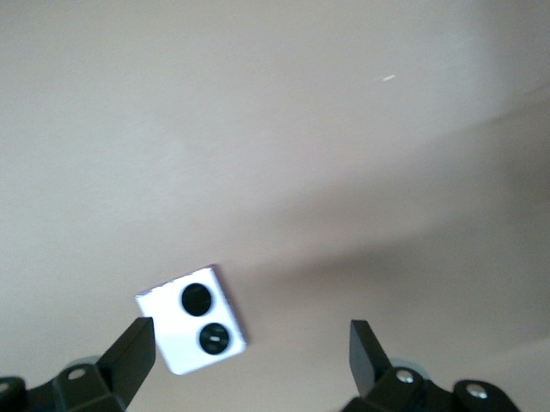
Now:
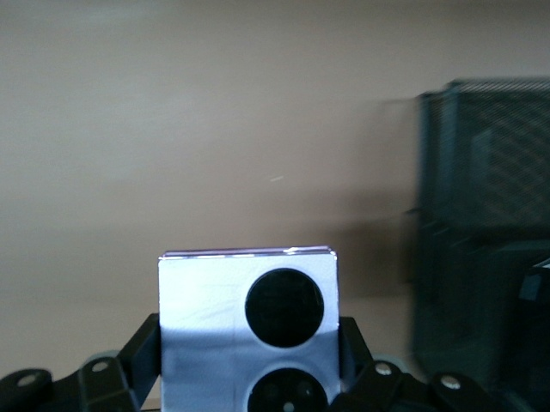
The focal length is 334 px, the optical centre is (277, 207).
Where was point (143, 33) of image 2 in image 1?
out of view
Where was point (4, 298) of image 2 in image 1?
[94, 339]
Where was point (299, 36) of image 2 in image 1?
out of view
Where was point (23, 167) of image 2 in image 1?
[74, 165]
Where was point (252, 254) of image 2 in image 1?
moved
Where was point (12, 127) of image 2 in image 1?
[49, 119]
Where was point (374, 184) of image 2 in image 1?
[520, 42]
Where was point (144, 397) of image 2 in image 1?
on the gripper
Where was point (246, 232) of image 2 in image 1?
[372, 158]
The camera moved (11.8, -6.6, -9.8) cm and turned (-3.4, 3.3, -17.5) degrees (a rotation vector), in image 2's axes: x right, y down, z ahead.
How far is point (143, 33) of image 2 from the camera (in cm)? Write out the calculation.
Same point in image 1: out of view, so can't triangulate
Estimated depth ≈ 36.4 cm
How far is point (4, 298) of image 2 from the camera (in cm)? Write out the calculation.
Same point in image 1: (94, 339)
Lens distortion: small
Corrected for the turn = (94, 339) rotated by (3.4, -3.3, 17.5) degrees = (42, 257)
Disparity in y = 257 - 298 = -41 px
Pixels from centre = 257 - 207 = 50 px
Depth = (focal length · move down - pixels from centre · move ahead) / disparity = (334 · (-6.6) - 50 · (-9.8)) / (-41) = (-2204.4 - (-490)) / (-41) = -1714.4 / (-41) = 41.8 cm
